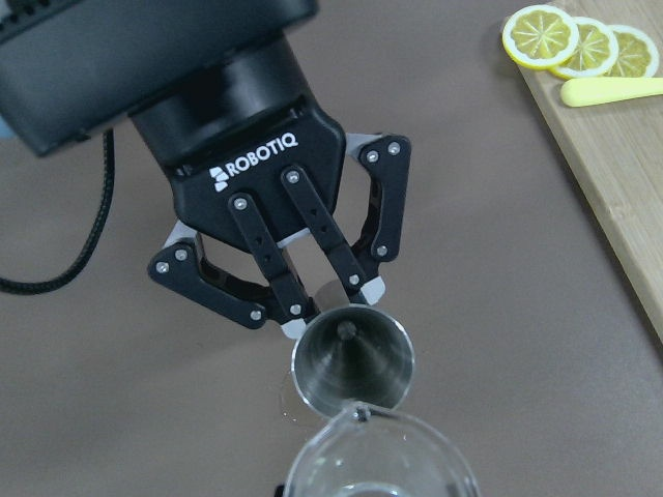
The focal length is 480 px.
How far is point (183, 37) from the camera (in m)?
0.135
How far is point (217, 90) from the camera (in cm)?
17.1
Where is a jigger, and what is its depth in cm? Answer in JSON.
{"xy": [353, 354], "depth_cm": 22.0}
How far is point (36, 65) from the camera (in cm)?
12.9
